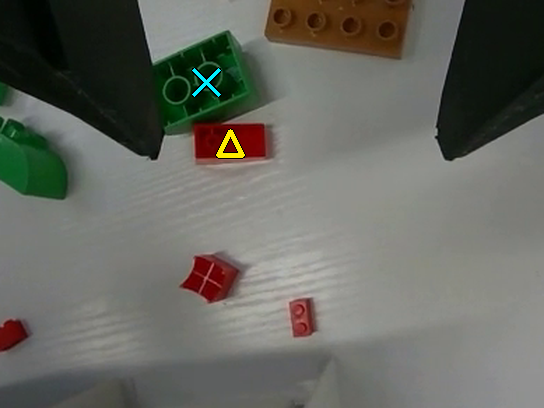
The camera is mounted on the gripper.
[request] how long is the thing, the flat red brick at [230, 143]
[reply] 3.5 cm
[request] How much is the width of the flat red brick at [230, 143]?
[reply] 1.8 cm
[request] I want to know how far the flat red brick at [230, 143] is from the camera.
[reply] 25.0 cm
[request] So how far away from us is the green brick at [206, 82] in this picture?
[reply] 24.9 cm
